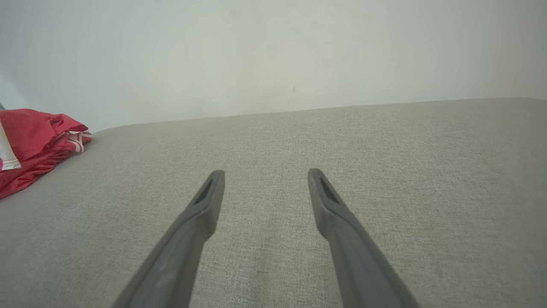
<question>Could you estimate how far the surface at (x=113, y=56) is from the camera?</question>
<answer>65.9 cm</answer>
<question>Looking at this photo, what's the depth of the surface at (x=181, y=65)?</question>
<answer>62.4 cm</answer>
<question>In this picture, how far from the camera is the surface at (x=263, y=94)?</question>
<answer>61.7 cm</answer>
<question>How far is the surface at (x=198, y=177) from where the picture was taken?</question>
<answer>27.0 cm</answer>
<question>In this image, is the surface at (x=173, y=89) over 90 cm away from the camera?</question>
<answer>no</answer>
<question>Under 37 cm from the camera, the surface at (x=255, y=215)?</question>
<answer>yes</answer>
